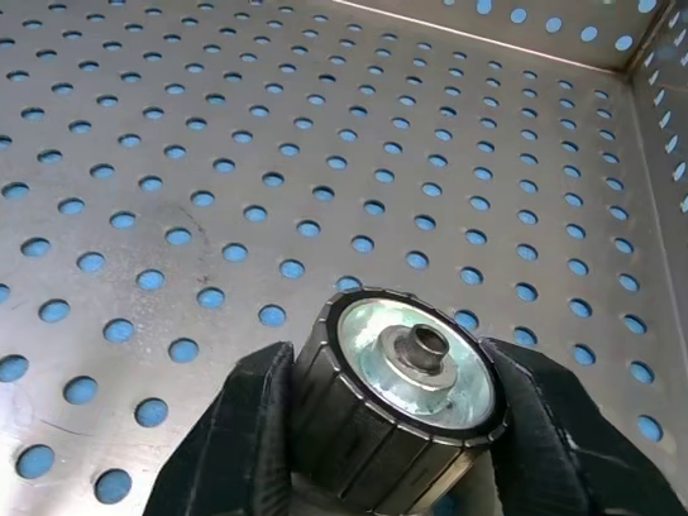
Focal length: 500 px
**Question:** 0.06 m wide hole, the metal roller pass or not
(yes/no)
**Answer:** Yes

**Question:** From this vantage point, how far off is the metal roller?
**Answer:** 0.079 m

